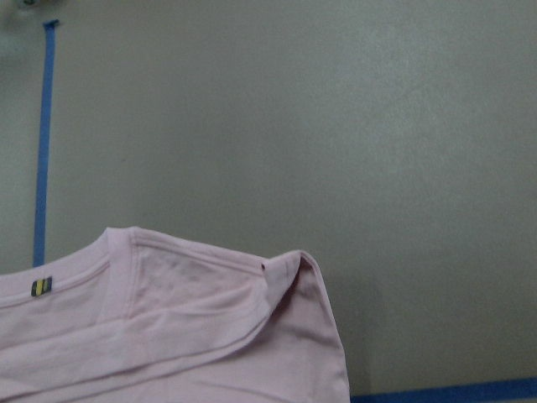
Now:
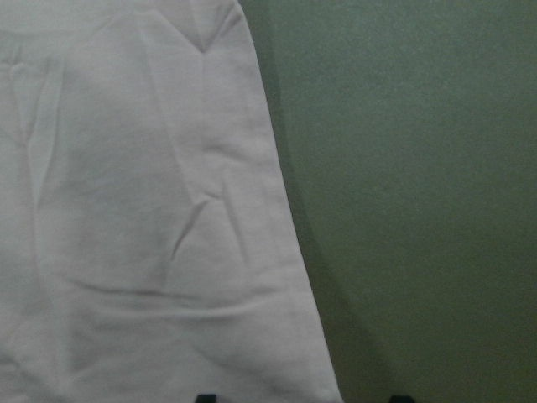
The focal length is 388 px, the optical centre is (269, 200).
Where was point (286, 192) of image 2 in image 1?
out of view
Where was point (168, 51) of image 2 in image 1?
out of view
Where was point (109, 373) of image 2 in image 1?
out of view
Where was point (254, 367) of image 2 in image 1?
out of view
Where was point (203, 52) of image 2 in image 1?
out of view
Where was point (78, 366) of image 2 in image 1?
out of view
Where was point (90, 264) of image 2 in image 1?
out of view
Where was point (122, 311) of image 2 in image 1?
out of view
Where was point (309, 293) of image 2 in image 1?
out of view
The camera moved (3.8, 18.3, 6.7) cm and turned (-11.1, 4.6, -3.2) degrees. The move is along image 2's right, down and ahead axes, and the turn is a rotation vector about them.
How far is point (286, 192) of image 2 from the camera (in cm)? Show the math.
In image 1: out of view, so can't triangulate
Depth ~ 15.6 cm
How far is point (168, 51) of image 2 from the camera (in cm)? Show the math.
In image 1: out of view, so can't triangulate
Depth ~ 16.7 cm
